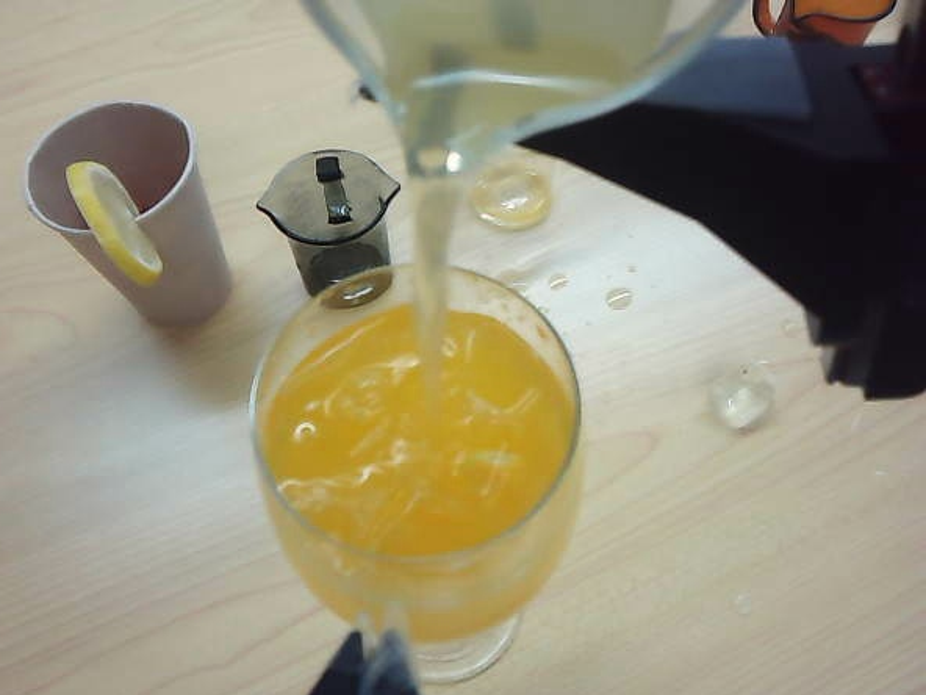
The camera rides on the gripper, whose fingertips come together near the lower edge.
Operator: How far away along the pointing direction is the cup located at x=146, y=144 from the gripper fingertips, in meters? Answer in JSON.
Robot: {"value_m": 0.287}
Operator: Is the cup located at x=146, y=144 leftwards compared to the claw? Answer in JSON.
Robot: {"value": true}
